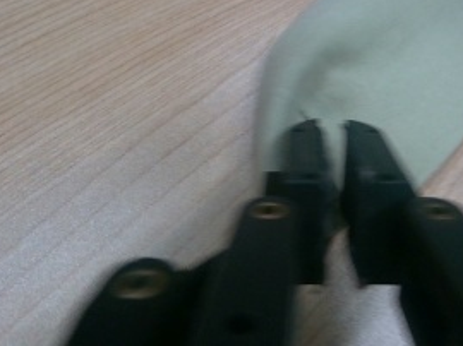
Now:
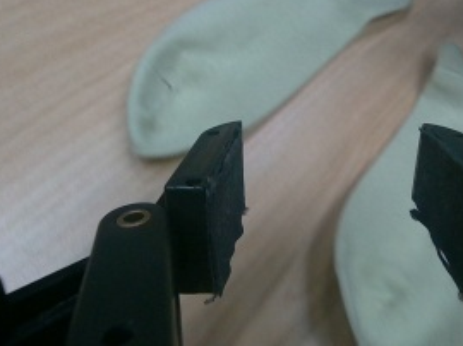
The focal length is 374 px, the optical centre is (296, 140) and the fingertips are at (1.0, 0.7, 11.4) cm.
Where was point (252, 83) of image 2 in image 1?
[416, 109]
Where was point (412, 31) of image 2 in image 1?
out of view
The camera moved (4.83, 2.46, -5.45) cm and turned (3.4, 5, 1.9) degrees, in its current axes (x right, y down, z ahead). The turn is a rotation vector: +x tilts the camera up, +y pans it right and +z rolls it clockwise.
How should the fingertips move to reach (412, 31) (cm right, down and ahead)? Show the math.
In image 1: out of view, so can't triangulate
Depth ≈ 22.7 cm
Right of the camera = (x - centre x) · depth / focal length = (412 - 296) · 22.7 / 374 = 7.0 cm
Down from the camera = (y - centre y) · depth / focal length = (31 - 140) · 22.7 / 374 = -6.6 cm
From the fingertips = (right, down, depth) - fingertips = (7.0, -6.6, 22.7) - (1.0, 0.7, 11.4) = (6.0, -7.3, 11.3) cm
If I closed now, would that point be between the fingertips? no
